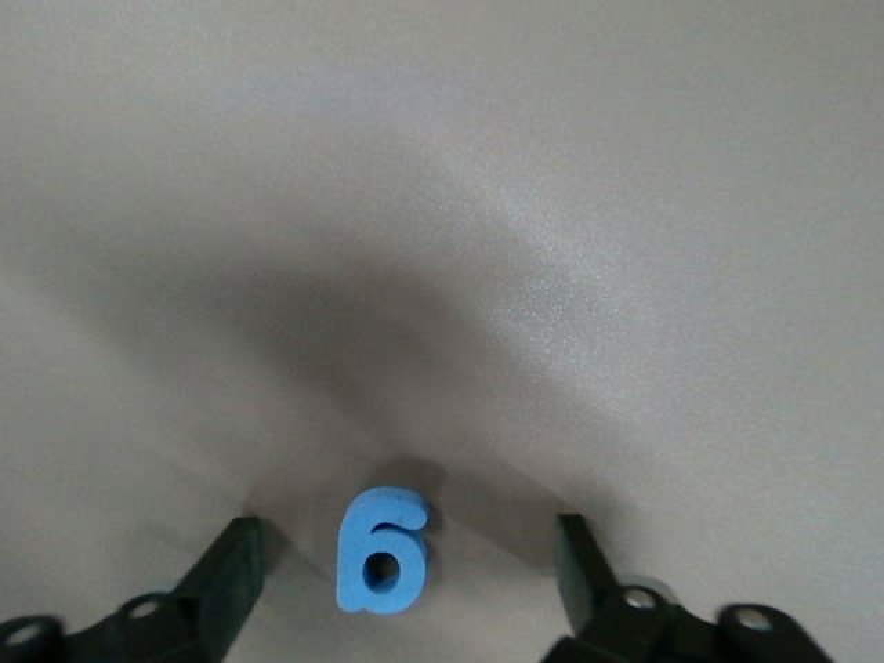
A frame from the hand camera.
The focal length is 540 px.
shift to point the fingers at the blue digit: Left by 0.5 cm, then up by 1.5 cm.
